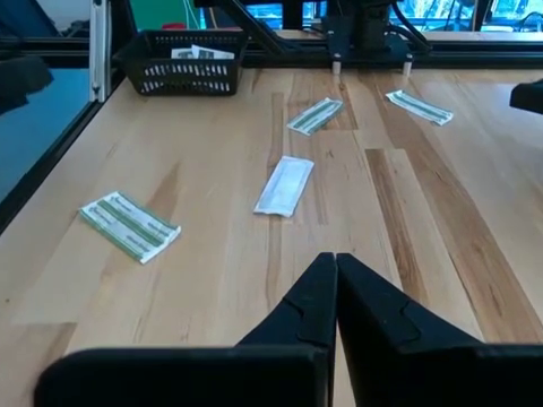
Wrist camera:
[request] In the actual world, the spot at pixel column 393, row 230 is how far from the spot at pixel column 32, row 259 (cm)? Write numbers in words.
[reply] twenty-eight centimetres
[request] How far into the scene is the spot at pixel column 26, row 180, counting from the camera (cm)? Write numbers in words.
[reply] thirty-seven centimetres
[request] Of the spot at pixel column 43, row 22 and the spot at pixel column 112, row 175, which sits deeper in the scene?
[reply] the spot at pixel column 43, row 22
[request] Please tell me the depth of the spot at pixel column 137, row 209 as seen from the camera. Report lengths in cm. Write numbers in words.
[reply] thirty-three centimetres
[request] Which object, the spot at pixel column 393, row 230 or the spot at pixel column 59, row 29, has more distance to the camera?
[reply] the spot at pixel column 59, row 29
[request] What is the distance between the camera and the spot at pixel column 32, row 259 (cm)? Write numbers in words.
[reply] thirty centimetres
